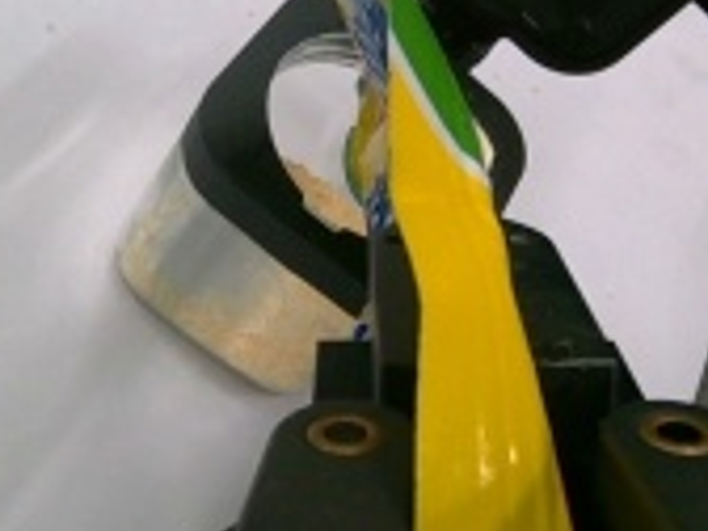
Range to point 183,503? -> 24.8 centimeters
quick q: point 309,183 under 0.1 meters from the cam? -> no
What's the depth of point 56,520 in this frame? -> 23.1 centimeters
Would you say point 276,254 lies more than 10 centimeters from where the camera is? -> yes
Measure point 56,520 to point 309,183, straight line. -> 10.7 centimeters
